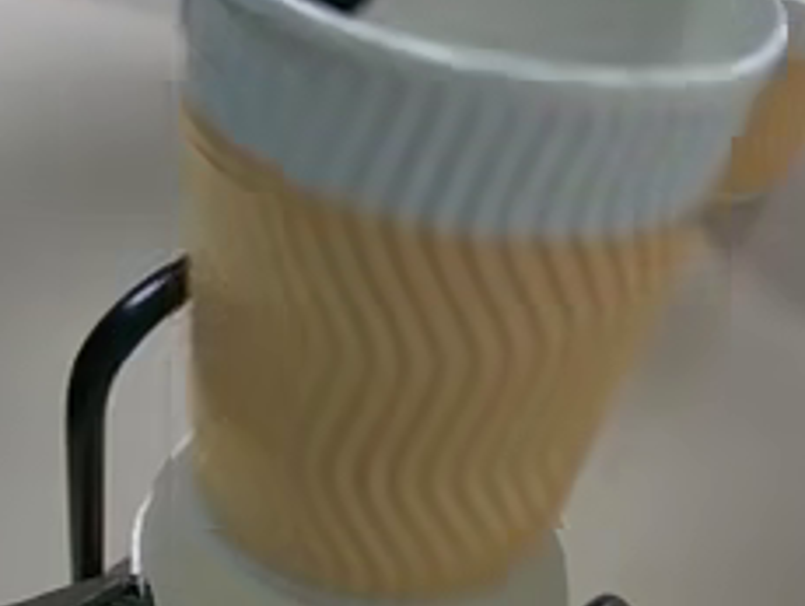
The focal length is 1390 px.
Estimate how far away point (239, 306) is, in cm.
16.3
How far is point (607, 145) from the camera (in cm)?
13.8
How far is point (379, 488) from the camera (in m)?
0.178
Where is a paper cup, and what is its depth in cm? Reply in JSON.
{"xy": [449, 183], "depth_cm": 13.9}
